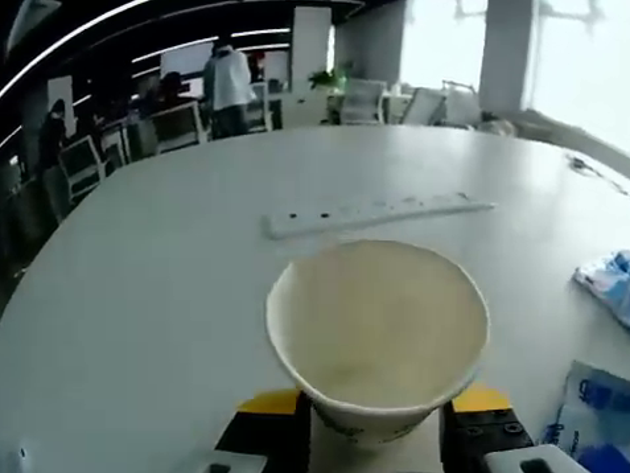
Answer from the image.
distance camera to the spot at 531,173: 0.49 meters
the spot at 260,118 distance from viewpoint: 2.58 meters
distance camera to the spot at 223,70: 2.06 meters
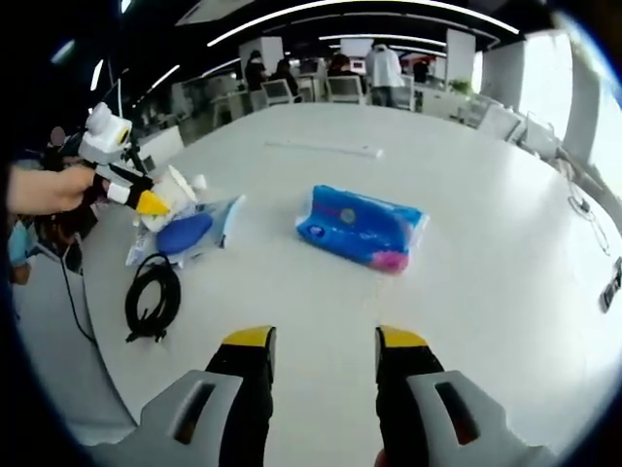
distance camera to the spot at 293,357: 0.15 meters
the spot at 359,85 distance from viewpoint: 1.96 meters
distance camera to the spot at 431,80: 2.40 meters
